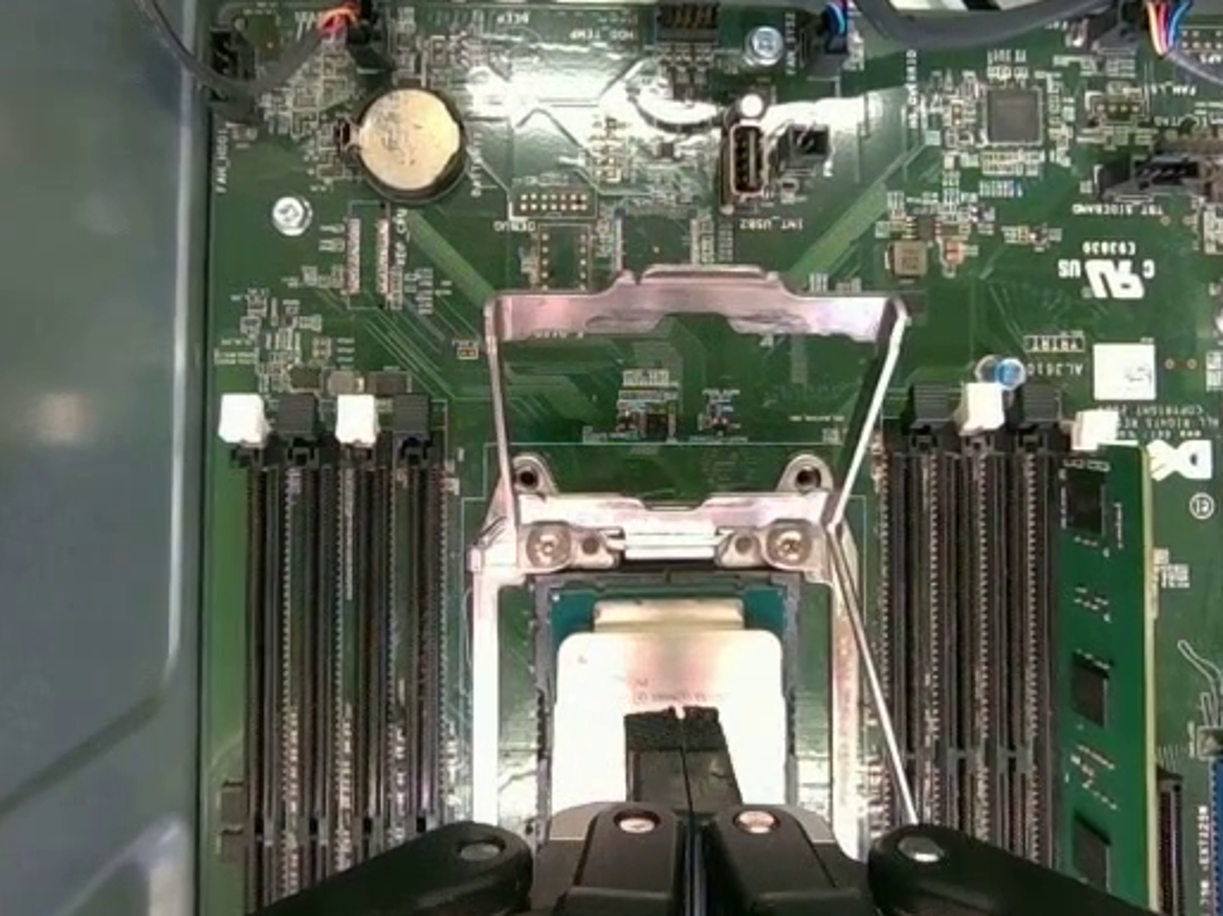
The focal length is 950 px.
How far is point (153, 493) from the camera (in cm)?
16.9
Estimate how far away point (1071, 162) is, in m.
0.194
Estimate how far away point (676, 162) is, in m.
0.190
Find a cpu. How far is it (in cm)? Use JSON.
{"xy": [662, 676], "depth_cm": 17.7}
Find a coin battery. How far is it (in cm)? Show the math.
Location: (408, 141)
Opposite edges: (409, 89), (409, 203)
Apparent size = 203 − 89 = 114 px
Real size ≈ 2.2 cm
Depth = focal length × real size ÷ apparent size = 950 × 2.2 ÷ 114 = 18.3 cm
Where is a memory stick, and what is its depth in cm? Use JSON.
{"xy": [1102, 664], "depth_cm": 16.9}
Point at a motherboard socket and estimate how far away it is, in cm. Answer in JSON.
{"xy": [515, 548], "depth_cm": 18.3}
